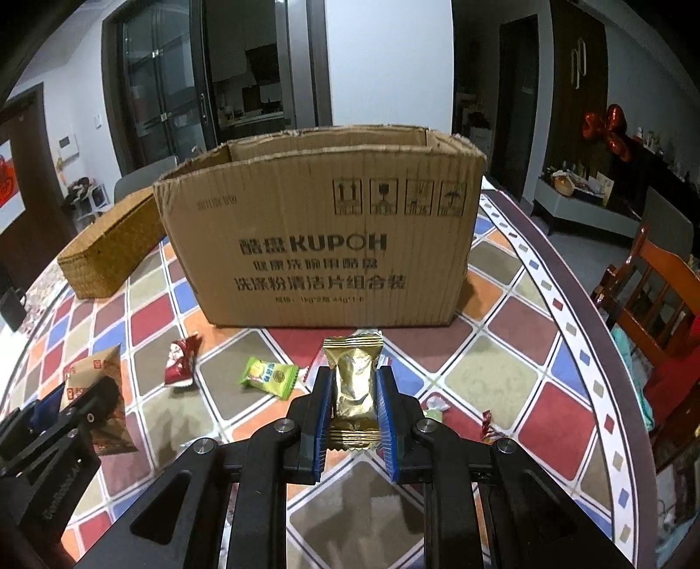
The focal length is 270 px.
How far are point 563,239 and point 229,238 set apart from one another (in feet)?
8.08

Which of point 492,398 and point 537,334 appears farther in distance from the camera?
point 537,334

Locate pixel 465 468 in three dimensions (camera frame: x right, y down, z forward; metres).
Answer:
(0.027, 0.041, 0.053)

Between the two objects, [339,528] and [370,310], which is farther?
[370,310]

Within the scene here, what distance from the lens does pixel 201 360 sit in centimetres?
21.7

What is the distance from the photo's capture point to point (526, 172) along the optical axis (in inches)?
80.63

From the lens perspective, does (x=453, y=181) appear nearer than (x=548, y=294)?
Yes

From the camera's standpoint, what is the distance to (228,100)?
265.8 centimetres

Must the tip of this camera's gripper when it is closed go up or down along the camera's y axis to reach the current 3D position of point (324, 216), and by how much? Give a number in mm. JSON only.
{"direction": "up", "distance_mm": 89}

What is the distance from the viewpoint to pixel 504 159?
2519mm

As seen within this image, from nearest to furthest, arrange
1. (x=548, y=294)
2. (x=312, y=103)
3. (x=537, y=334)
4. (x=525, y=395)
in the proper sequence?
(x=525, y=395)
(x=537, y=334)
(x=548, y=294)
(x=312, y=103)

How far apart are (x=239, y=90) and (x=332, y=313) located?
4.03 metres

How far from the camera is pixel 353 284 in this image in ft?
0.65

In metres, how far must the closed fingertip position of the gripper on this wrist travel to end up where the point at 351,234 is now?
0.09

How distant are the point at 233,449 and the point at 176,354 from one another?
0.598ft

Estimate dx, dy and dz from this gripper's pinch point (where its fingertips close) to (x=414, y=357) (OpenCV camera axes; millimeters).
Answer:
(49, 9, 85)

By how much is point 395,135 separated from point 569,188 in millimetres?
2115

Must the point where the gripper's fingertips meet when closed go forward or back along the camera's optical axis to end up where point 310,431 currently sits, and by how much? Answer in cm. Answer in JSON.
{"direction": "back", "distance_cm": 5.8}

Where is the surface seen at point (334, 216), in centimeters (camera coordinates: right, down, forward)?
(-1.2, -5.2, 15.9)

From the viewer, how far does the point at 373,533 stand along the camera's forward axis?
118 mm

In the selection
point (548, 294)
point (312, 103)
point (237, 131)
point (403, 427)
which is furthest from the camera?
point (237, 131)

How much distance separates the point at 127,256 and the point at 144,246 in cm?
4.7

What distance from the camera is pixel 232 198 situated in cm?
15.0

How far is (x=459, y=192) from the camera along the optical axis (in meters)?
0.14

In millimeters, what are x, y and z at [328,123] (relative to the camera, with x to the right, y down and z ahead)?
(-124, -875, 1119)

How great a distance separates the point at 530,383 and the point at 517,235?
0.26 meters

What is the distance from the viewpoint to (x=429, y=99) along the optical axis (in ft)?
3.23
